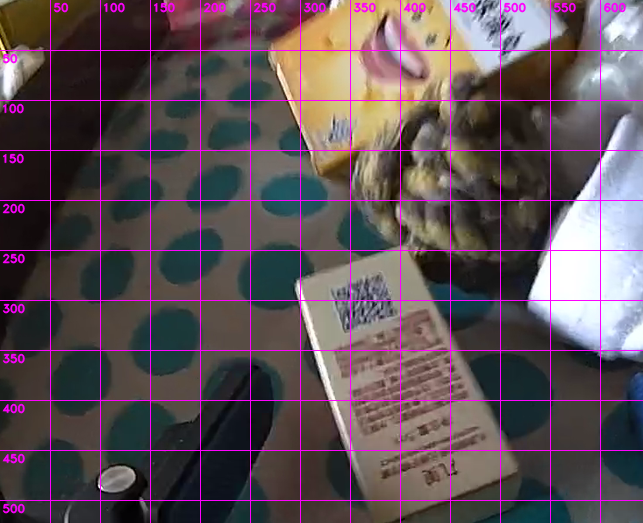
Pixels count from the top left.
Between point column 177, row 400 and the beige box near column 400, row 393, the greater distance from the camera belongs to point column 177, row 400.
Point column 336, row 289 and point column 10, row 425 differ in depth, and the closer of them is point column 336, row 289.
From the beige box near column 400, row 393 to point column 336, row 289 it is 0.032 m.
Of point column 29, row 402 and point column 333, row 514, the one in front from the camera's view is point column 333, row 514.
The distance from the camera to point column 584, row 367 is 0.131 m.
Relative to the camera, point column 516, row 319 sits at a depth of 0.145 m.
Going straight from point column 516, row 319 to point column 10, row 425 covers 0.168 m.
